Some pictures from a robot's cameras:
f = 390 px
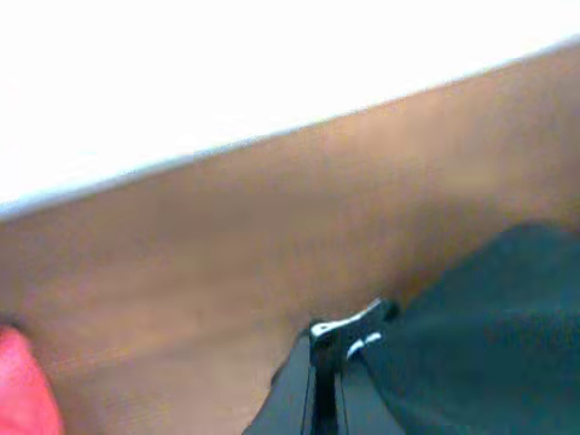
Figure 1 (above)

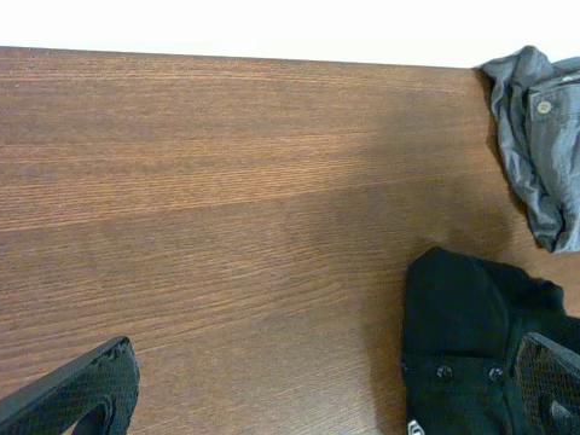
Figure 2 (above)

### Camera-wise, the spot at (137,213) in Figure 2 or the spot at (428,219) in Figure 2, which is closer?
spot at (137,213) in Figure 2

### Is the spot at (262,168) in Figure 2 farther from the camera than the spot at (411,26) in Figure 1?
Yep

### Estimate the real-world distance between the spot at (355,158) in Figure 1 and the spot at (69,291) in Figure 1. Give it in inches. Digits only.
10.3

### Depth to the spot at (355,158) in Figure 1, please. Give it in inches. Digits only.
12.6

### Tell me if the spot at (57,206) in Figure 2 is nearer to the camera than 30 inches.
Yep

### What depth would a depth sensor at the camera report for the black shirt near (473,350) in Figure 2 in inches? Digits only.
13.5

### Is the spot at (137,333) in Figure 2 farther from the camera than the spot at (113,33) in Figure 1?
Nope

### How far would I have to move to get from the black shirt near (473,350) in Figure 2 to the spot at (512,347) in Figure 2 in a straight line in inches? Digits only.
1.4

